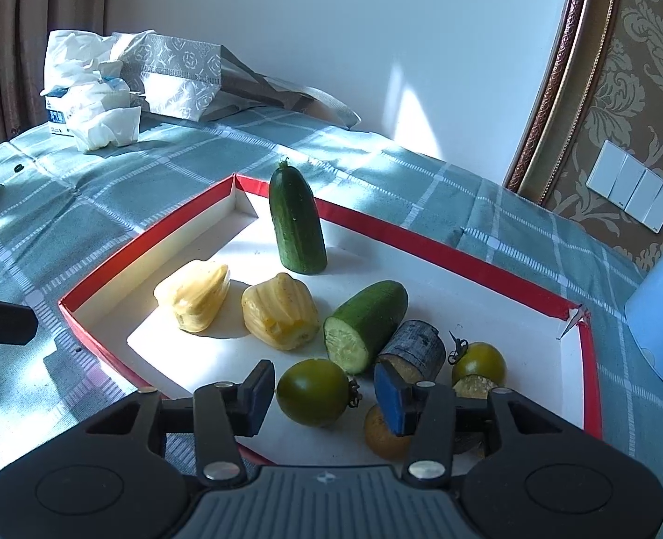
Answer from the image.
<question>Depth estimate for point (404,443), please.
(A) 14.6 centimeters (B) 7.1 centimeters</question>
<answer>(A)</answer>
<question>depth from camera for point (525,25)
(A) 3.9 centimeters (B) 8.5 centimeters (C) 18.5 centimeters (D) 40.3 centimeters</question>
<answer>(D)</answer>
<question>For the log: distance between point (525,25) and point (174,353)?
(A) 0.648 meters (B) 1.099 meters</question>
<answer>(A)</answer>
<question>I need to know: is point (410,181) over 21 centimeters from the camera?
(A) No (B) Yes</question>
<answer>(B)</answer>
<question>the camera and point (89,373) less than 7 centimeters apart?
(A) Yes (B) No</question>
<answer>(B)</answer>
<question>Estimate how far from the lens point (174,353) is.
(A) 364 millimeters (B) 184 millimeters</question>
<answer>(B)</answer>
